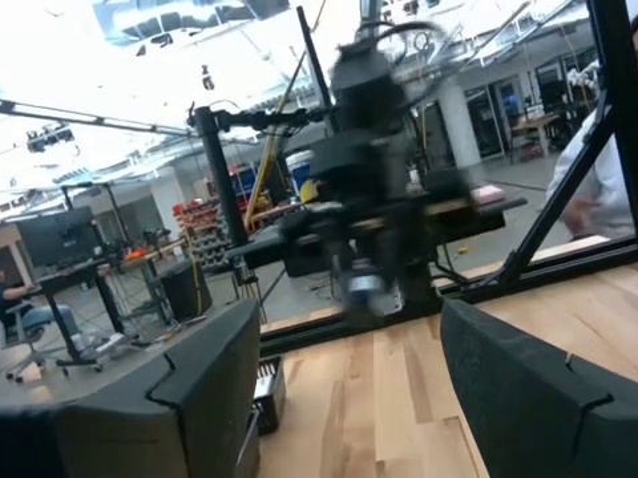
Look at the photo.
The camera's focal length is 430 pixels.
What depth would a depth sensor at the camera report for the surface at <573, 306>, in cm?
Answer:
approximately 61.5 cm
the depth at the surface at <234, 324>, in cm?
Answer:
approximately 8.9 cm
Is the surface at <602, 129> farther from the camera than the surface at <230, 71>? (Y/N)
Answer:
N
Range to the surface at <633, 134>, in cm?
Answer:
approximately 63.9 cm
